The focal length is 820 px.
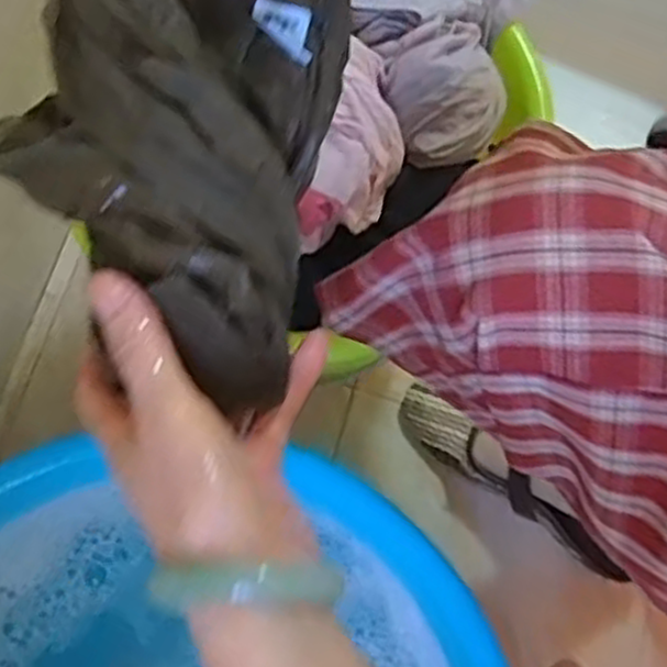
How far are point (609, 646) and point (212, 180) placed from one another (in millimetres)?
612

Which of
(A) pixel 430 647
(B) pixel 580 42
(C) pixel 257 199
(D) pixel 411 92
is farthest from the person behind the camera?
(B) pixel 580 42

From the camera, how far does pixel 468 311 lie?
0.347m

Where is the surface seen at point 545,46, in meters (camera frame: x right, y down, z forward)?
(0.261, -0.354, 0.999)

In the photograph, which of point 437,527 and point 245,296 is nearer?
point 245,296

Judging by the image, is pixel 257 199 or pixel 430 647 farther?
pixel 430 647

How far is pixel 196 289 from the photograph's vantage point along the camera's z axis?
11.69 inches

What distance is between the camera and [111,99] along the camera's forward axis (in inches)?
11.99

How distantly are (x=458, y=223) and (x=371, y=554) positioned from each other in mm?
353

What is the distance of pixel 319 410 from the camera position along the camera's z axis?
0.760 m

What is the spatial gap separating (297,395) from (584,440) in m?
0.127

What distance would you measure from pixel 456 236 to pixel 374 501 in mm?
295

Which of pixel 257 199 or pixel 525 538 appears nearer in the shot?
pixel 257 199

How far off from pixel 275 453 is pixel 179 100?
0.482 feet

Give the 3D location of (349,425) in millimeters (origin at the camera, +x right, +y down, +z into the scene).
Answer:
(14, 84, 767)

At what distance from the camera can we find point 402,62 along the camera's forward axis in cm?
48.7

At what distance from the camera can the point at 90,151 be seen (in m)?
0.306

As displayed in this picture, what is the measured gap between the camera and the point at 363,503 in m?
0.598

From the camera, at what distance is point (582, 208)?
12.79 inches

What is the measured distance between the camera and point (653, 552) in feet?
1.308

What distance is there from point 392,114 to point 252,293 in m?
0.218

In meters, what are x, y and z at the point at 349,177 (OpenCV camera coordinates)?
(0.009, -0.091, 0.472)

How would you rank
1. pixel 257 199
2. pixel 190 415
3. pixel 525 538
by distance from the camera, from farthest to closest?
pixel 525 538, pixel 257 199, pixel 190 415
